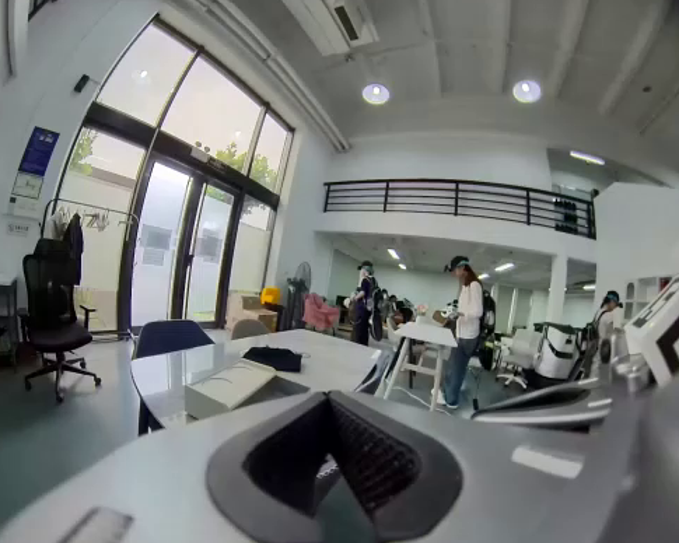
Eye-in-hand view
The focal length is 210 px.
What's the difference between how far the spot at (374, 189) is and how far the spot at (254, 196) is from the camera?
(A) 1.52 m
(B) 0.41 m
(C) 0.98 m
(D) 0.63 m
C
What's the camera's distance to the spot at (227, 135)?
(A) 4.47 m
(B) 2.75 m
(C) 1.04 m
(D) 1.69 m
B
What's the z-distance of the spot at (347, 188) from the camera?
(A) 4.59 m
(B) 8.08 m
A
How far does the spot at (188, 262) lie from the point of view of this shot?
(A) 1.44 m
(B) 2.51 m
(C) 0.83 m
B
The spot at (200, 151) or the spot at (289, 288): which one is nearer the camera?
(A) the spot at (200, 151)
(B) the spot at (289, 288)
A
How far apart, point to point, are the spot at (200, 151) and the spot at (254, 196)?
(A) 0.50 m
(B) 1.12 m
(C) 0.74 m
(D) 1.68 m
B
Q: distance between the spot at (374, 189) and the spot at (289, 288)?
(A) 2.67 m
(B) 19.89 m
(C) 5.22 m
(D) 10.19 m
A
